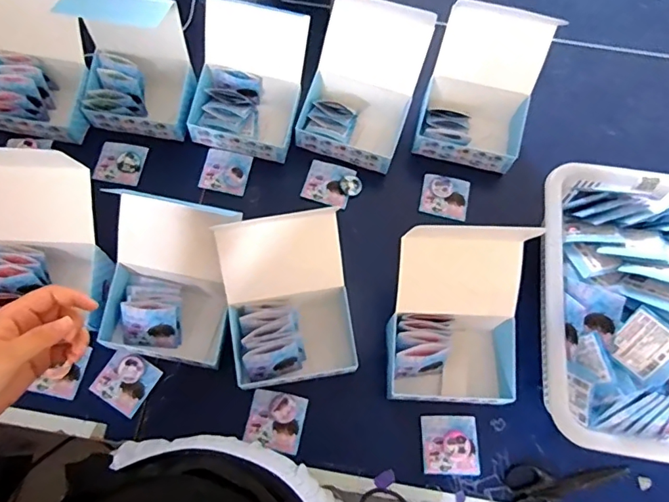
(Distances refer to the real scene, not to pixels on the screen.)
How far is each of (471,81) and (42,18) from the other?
2.185 feet

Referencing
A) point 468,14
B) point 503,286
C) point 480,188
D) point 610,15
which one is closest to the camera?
point 503,286

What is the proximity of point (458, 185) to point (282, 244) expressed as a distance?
31.1 cm

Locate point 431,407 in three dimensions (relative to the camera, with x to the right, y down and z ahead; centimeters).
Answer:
(12.3, 19.9, 62.1)

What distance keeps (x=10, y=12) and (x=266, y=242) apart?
547mm

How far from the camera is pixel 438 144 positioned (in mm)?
717

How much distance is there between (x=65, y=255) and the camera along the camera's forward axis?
2.061 feet

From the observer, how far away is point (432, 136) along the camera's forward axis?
70.9 centimetres

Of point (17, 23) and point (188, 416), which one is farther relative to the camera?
point (17, 23)

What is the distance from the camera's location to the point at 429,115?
74.0 cm

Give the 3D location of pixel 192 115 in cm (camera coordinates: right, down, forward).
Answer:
(-21.2, -20.2, 71.2)

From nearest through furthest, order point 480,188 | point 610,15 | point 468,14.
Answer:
point 468,14
point 480,188
point 610,15

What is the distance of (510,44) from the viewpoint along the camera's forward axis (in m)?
0.695

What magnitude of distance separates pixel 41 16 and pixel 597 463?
3.280ft

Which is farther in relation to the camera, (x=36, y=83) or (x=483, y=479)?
(x=36, y=83)

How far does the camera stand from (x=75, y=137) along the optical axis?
0.725 metres

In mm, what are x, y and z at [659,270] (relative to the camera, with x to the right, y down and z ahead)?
(369, 22, 568)

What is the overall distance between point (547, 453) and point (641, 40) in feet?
2.396

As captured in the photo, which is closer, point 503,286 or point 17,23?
point 503,286

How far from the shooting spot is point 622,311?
56.7cm

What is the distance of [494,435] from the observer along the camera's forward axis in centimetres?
62.3

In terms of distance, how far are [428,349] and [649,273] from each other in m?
0.267

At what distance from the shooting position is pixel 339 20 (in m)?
0.681
